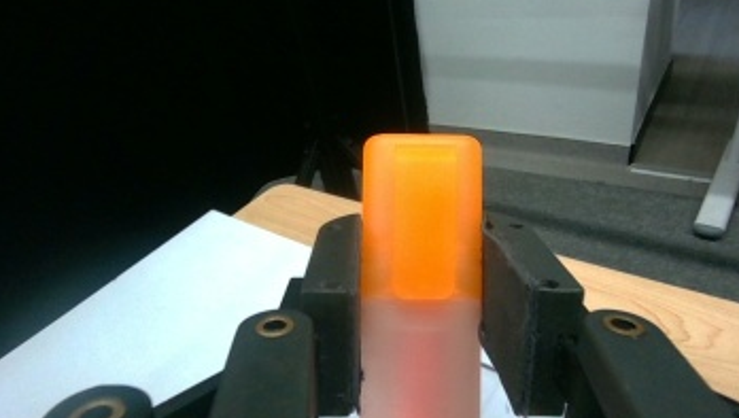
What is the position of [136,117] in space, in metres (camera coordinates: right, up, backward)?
(-0.454, 0.178, -0.917)

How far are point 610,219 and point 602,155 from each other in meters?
0.28

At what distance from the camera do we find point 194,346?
35.8 cm

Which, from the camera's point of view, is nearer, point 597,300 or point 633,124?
point 597,300

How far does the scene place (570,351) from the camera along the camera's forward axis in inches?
2.74

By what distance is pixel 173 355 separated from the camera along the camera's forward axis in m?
0.35

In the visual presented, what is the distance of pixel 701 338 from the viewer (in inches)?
11.70

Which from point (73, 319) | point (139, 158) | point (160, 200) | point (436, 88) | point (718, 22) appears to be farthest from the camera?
point (718, 22)

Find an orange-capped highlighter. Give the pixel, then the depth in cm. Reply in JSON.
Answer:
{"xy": [421, 217], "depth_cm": 9.4}

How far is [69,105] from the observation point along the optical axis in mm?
807

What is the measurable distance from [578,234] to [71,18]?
1.27m

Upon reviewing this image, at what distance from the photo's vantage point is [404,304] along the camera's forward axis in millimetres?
91

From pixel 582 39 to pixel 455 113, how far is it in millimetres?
520

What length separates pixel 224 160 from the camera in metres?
1.12

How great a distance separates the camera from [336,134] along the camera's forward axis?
4.710 feet

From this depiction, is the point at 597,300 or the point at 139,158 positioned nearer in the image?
the point at 597,300

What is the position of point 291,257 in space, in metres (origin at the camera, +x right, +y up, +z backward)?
(-0.071, -0.045, -0.426)

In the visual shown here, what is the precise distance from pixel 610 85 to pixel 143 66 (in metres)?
1.26
